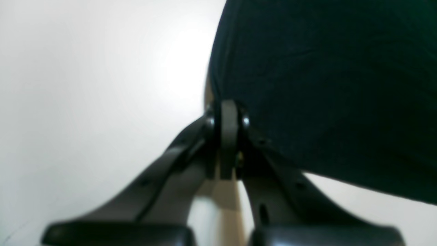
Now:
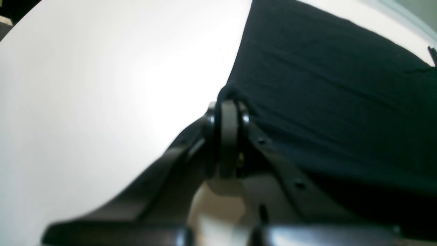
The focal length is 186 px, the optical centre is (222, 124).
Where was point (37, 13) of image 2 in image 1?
out of view
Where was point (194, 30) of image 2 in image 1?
out of view
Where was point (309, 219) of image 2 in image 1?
on the gripper
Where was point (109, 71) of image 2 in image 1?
out of view
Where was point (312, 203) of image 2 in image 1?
on the gripper
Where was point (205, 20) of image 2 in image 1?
out of view
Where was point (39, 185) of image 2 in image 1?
out of view
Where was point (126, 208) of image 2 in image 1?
on the gripper
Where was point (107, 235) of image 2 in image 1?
on the gripper
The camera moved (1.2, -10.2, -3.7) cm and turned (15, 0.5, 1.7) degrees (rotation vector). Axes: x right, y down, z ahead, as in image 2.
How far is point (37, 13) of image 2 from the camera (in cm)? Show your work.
Match in image 1: out of view, so can't triangulate
Depth by eye ≈ 24.3 cm
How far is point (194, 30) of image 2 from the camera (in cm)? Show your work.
Match in image 1: out of view, so can't triangulate
Depth by eye ≈ 28.0 cm
